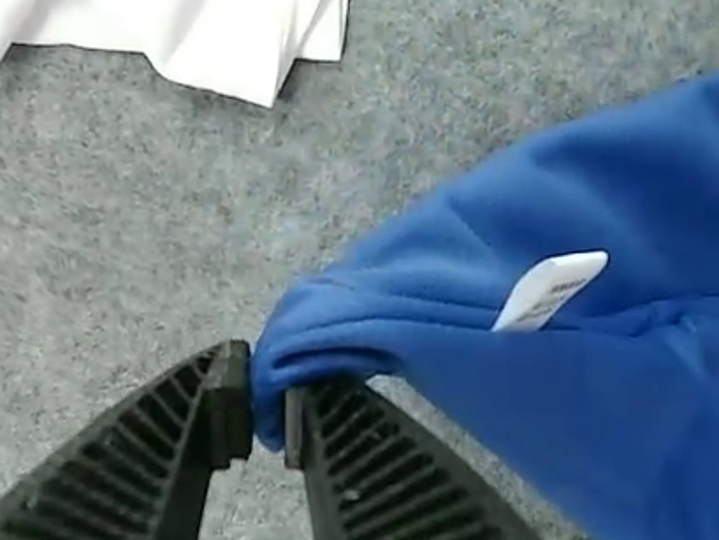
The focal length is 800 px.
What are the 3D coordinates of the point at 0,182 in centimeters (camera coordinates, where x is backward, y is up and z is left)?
(-21.6, 2.4, 10.0)

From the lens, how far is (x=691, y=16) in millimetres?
209

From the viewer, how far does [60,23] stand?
0.662 ft

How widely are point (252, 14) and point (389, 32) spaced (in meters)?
0.037

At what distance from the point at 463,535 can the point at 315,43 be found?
0.145m

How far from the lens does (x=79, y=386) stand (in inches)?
9.06

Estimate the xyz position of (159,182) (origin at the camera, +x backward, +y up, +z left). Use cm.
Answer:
(-21.7, 2.4, 5.5)

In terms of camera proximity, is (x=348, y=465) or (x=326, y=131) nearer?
(x=348, y=465)

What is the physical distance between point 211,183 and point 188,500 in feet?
0.413

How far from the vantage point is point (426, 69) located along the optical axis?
211mm

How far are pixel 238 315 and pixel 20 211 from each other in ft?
0.224

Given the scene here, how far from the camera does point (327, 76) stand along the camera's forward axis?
21.1 cm

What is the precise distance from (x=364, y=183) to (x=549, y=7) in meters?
0.065

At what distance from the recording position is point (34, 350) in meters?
0.228

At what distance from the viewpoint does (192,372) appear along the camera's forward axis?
0.124m

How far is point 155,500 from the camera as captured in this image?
94mm

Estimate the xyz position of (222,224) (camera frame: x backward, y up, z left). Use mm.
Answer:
(-220, 13, 38)

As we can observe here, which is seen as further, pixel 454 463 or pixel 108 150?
pixel 108 150

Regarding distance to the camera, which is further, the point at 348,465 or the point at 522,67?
the point at 522,67

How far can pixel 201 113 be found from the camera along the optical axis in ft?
0.697

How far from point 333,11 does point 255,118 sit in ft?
0.115
